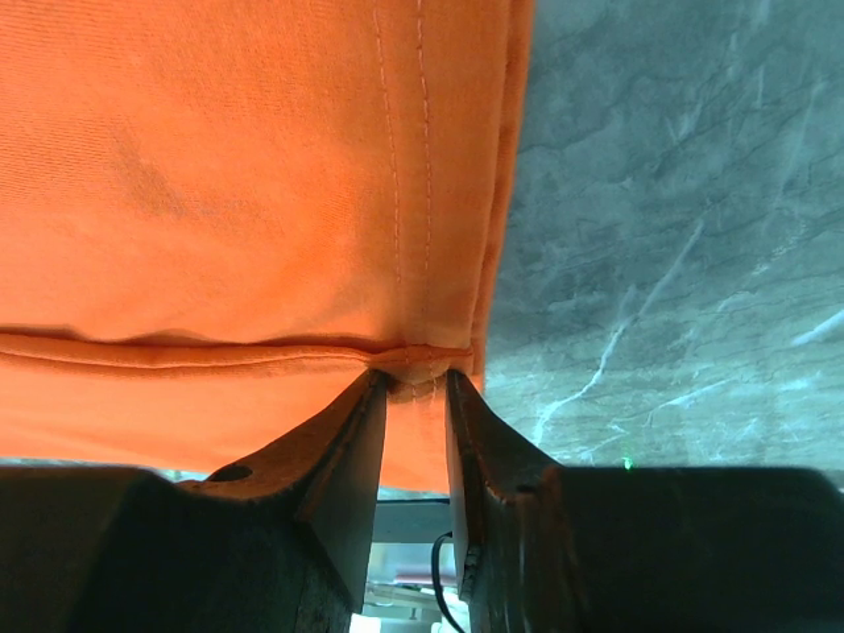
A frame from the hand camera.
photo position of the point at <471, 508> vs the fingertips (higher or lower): Lower.
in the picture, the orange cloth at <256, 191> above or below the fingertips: Above.
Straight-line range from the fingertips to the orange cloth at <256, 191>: 7.3 centimeters.
